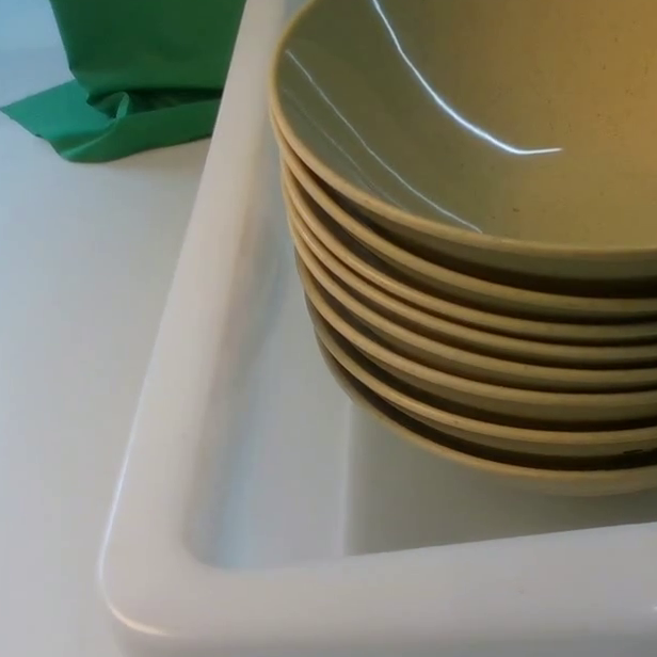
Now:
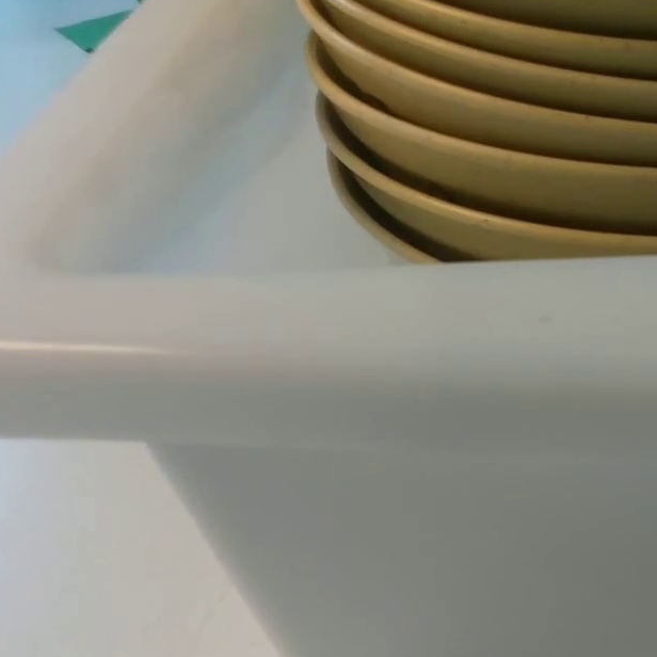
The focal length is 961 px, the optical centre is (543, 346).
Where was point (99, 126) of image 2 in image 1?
[187, 405]
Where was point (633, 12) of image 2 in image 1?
[553, 308]
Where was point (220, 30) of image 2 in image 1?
[242, 279]
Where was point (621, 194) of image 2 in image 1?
[552, 409]
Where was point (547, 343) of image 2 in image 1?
[524, 604]
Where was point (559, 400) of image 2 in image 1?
[533, 639]
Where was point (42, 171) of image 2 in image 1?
[162, 458]
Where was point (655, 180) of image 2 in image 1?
[575, 403]
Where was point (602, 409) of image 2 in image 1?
[558, 642]
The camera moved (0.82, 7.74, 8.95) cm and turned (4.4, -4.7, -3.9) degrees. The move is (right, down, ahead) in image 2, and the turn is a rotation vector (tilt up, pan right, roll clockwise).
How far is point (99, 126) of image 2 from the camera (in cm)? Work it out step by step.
In image 1: (187, 405)
Lens distortion: small
Without the rotation = (187, 405) rotated by (-4.4, 4.7, 3.9) degrees = (267, 456)
Shift in y = 456 - 126 = 330 px
Pixels from centre = 456 - 346 = 110 px
Depth = (focal length × move down - pixels from centre × move ahead) / shift = (961 × 7.74 - 110 × 8.95) / 330 = (7438.14 - 984.5) / 330 = 6453.64 / 330 = 19.6 cm
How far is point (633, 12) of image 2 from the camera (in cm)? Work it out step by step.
In image 1: (553, 308)
Lens distortion: small
Without the rotation = (553, 308) rotated by (-4.4, 4.7, 3.9) degrees = (632, 385)
Shift in y = 385 - 12 = 373 px
Pixels from centre = 385 - 346 = 39 px
Depth = (focal length × move down - pixels from centre × move ahead) / shift = (961 × 7.74 - 39 × 8.95) / 373 = (7438.14 - 349.05) / 373 = 7089.09 / 373 = 19.0 cm
